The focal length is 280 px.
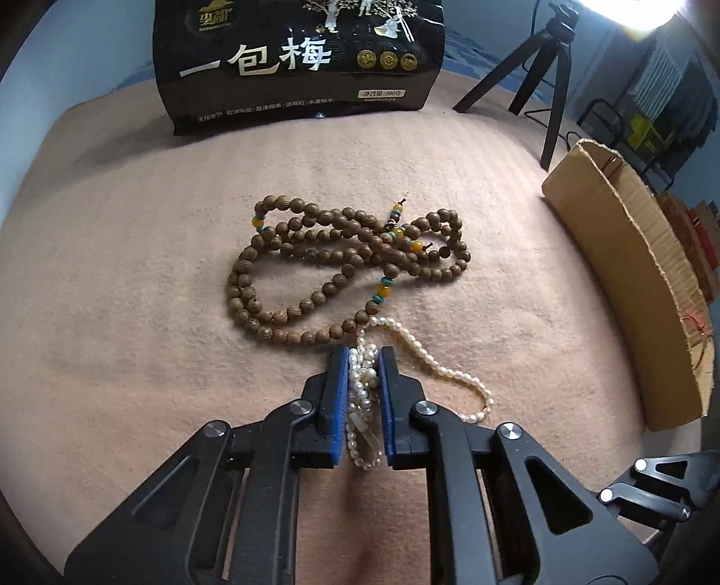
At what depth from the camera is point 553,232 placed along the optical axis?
182mm

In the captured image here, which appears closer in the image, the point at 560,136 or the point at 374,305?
the point at 374,305

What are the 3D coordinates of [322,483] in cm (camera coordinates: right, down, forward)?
(-1.5, 8.0, 9.0)

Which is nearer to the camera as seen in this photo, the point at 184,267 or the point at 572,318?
the point at 184,267

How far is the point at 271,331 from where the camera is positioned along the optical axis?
0.113 m

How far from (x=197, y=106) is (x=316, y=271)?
0.160 metres

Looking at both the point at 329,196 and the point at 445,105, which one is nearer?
the point at 329,196

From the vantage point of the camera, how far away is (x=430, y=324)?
0.130 meters

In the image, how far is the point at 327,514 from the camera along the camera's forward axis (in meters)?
0.084

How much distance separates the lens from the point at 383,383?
96mm

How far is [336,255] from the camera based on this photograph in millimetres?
135

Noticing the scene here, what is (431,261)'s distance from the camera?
0.145 meters

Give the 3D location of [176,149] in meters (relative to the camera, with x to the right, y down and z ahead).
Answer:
(-0.143, -0.104, 0.161)

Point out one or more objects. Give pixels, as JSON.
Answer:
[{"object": "bunched pearl necklace", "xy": [364, 387]}]

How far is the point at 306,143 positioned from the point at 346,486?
206 millimetres

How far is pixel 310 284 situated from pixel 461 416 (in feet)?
0.309

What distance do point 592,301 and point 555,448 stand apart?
0.116 metres

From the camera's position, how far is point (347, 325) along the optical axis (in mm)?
117
